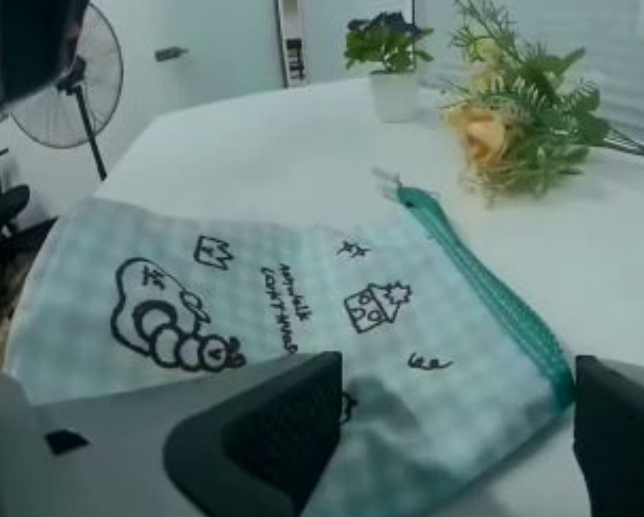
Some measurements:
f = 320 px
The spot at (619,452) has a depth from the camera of 0.05m.
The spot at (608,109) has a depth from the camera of 0.28m.
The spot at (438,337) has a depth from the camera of 0.13m.
